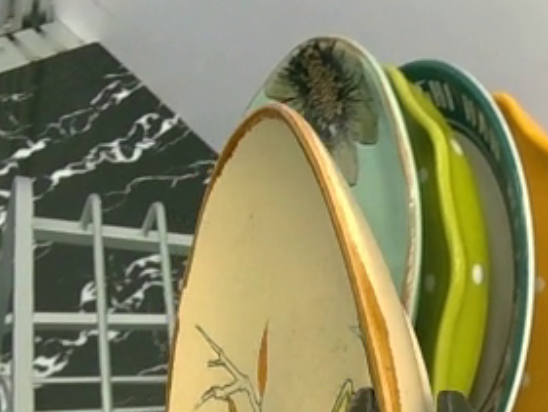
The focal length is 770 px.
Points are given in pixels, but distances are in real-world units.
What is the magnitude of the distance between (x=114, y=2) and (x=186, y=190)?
0.19 m

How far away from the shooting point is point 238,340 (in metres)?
0.24

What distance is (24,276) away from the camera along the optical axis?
0.32 metres

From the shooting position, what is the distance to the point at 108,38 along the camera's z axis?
0.79m

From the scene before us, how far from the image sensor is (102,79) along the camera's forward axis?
0.77 meters

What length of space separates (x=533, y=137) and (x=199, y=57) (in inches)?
18.12

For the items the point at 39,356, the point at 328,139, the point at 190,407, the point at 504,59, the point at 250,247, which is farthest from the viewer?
the point at 39,356

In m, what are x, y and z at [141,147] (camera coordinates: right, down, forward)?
(-0.115, -0.050, 0.730)

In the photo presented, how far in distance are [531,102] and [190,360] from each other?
1.128ft

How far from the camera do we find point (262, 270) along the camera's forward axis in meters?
0.23

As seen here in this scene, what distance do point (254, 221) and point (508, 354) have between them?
0.10 metres

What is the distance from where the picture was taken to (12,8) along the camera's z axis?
0.80m

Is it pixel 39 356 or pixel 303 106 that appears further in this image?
pixel 39 356

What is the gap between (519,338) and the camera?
0.25m

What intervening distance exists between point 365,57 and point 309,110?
69mm

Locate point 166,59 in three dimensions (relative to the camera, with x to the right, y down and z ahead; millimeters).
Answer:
(-94, -131, 749)

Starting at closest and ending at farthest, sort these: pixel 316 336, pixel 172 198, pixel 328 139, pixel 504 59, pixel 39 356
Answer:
pixel 316 336, pixel 328 139, pixel 504 59, pixel 39 356, pixel 172 198

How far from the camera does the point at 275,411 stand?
0.22m

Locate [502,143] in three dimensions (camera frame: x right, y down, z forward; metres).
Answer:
(0.082, -0.023, 0.271)

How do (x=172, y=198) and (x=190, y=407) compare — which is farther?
(x=172, y=198)

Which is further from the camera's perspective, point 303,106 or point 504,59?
point 504,59

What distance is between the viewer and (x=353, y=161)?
30.7cm

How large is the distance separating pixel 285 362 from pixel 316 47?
0.15 m
